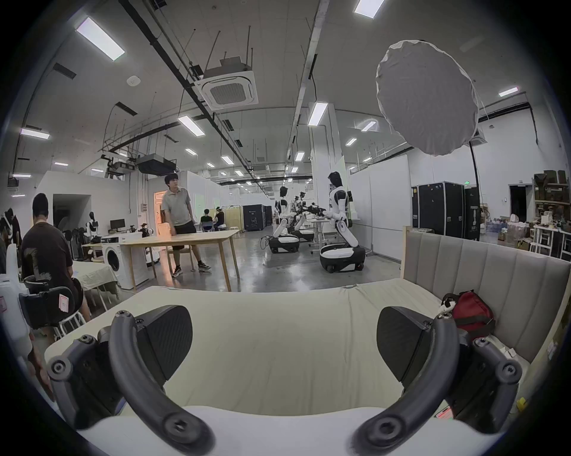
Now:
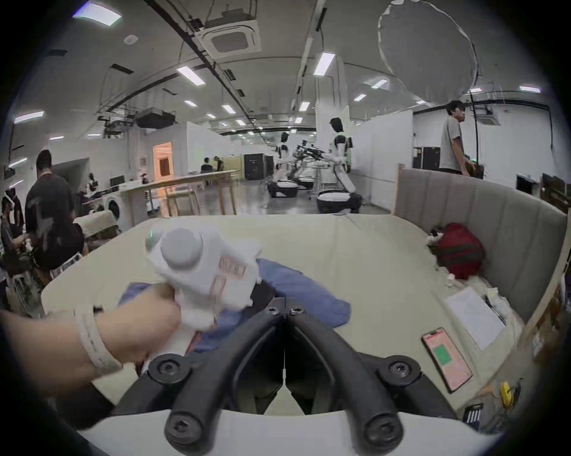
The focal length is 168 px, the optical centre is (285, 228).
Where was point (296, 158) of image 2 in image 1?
[295, 212]
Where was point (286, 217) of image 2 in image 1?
[297, 294]
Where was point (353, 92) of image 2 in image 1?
[345, 137]
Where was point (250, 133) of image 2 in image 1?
[248, 183]
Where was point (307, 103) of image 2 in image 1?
[302, 153]
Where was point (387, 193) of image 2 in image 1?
[389, 242]
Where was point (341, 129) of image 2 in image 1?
[340, 184]
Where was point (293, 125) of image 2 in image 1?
[289, 174]
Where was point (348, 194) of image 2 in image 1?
[351, 249]
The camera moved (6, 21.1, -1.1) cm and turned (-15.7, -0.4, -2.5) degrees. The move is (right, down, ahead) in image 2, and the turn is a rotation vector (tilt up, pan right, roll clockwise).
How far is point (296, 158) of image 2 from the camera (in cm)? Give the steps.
In image 1: (295, 212)
Lens distortion: small
Corrected for the turn = (295, 212) rotated by (15.7, 0.4, 2.5) degrees = (299, 164)
Disparity in y = 164 - 158 = 6 px, too small to triangulate
Depth by eye: about 357.6 cm
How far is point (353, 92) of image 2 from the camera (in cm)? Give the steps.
In image 1: (345, 137)
Lens distortion: too large to triangulate
Depth by eye: about 588.2 cm
